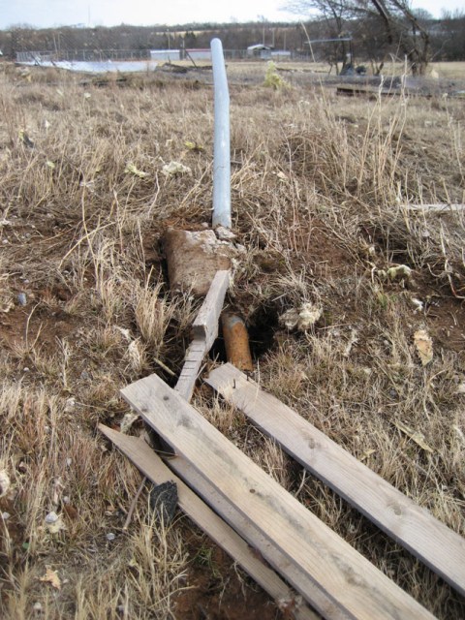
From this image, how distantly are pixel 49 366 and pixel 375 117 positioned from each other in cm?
498

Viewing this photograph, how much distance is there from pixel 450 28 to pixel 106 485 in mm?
32822

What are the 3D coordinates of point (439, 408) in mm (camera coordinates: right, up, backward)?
(980, -466, -2361)

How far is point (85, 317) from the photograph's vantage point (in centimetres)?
277

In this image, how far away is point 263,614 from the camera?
1.60m

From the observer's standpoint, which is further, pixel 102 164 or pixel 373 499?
pixel 102 164

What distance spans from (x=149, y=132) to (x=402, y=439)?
4.04m

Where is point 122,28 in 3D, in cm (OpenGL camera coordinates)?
(-739, 1891, -3347)

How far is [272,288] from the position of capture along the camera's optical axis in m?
3.00

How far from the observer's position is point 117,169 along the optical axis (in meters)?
3.97

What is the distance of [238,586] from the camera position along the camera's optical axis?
1682 mm

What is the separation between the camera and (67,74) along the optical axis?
37.4ft

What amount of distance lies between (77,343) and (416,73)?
16616 mm

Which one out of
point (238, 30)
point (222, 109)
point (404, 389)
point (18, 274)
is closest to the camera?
point (404, 389)

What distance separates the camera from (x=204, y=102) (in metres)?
7.27

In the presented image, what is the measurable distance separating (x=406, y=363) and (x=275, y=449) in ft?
3.00

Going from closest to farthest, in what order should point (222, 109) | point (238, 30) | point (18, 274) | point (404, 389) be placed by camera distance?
point (404, 389)
point (18, 274)
point (222, 109)
point (238, 30)

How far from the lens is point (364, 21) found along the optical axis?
18.3m

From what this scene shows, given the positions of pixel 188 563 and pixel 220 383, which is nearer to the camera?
pixel 188 563

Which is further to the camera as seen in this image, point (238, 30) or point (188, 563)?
point (238, 30)

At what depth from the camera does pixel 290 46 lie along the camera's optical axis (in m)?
41.2

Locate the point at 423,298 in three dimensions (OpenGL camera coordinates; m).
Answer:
(1.16, 0.07, -3.01)

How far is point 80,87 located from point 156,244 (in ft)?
22.8
